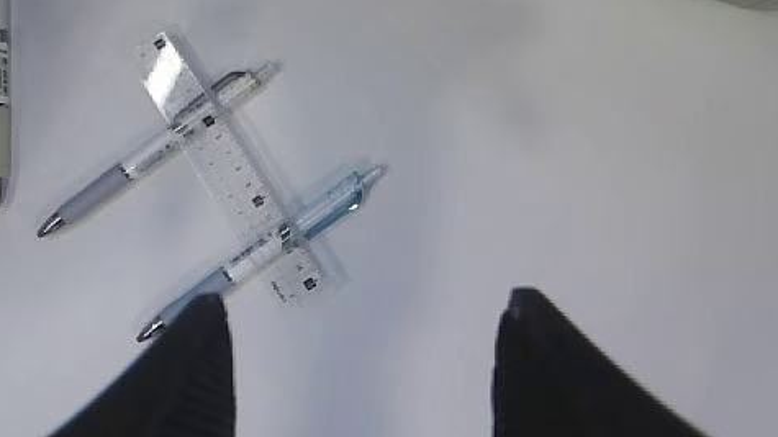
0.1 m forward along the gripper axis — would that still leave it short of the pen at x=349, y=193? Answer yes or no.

Yes

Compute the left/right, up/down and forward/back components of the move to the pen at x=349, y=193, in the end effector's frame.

Right: 0.001 m; down: 0.121 m; forward: 0.267 m

